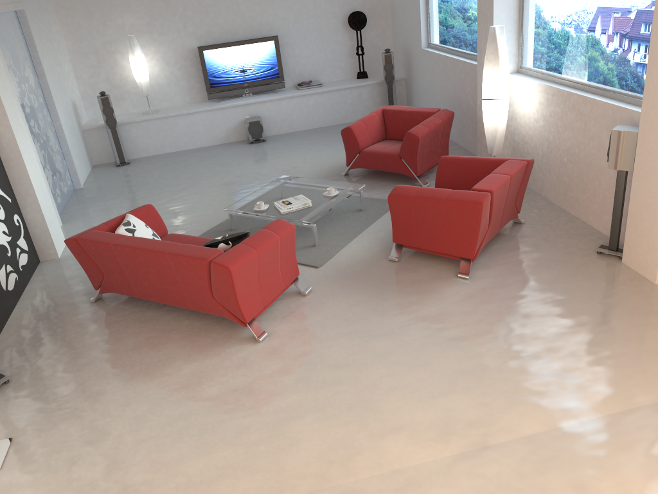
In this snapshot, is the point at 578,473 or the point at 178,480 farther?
the point at 178,480

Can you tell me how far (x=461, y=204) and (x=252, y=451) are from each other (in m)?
2.54

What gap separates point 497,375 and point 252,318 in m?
1.86

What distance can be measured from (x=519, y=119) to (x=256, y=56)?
502cm

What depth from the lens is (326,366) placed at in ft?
13.2

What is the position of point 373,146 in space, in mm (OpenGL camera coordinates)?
(572, 1279, -7293)

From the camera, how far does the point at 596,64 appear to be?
204 inches

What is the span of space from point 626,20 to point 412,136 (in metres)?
2.53

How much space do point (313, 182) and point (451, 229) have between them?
2.23m

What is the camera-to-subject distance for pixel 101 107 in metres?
8.85

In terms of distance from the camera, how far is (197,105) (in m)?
9.72

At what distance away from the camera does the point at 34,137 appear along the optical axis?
7.12m

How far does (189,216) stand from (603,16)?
15.8ft

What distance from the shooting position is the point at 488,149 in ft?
21.2

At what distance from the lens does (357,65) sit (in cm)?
1035

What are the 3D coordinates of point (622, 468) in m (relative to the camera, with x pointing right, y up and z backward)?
(1.54, -1.16, -2.99)

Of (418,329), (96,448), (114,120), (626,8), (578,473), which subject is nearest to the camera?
(578,473)

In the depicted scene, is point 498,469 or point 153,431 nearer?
point 498,469

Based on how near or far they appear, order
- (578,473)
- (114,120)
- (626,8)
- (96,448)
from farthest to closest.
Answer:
(114,120) → (626,8) → (96,448) → (578,473)

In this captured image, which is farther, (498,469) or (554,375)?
(554,375)

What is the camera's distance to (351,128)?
721 centimetres

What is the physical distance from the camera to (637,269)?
4677mm

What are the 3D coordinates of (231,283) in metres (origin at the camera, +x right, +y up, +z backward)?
(-0.71, -0.27, -4.14)
